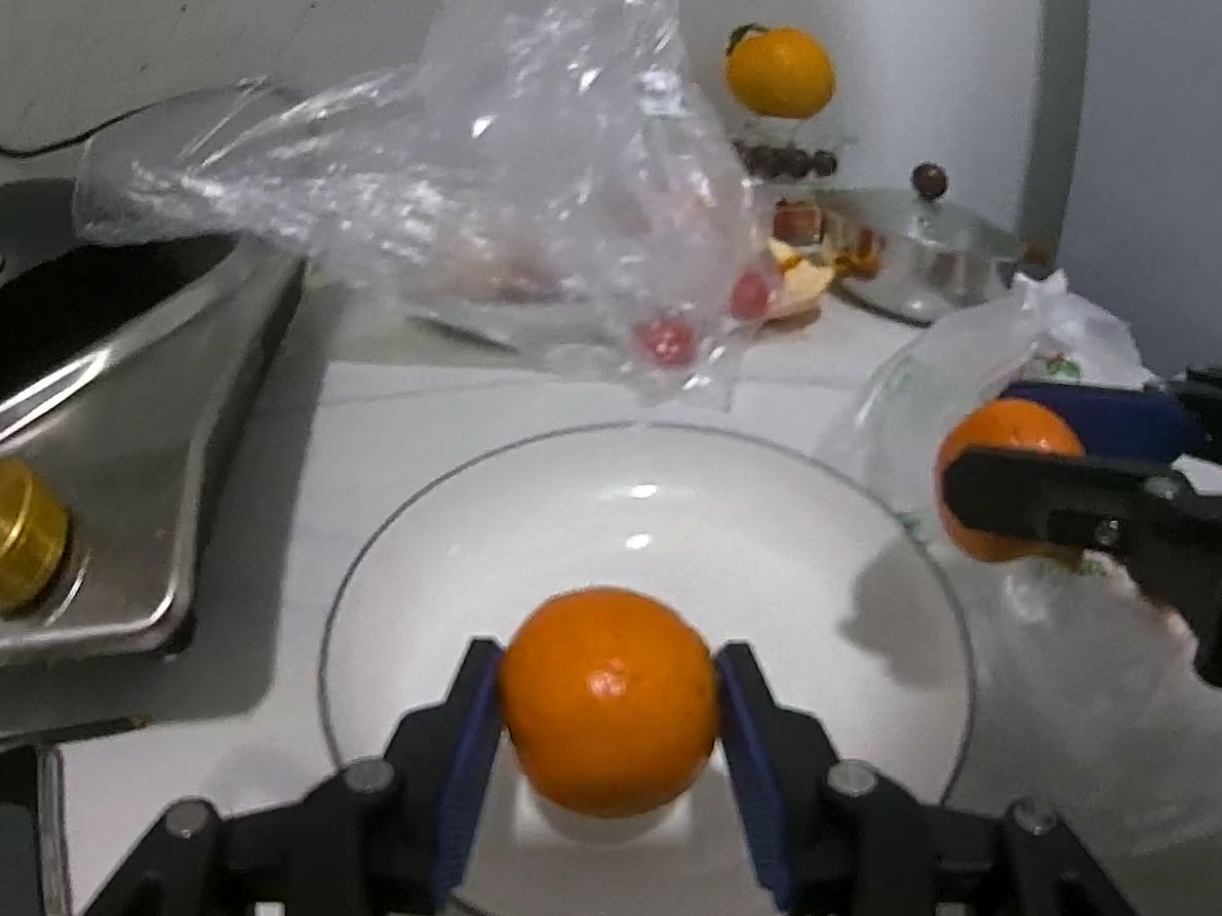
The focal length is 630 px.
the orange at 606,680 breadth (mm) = 37
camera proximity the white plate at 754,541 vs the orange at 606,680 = orange
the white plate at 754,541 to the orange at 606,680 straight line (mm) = 126
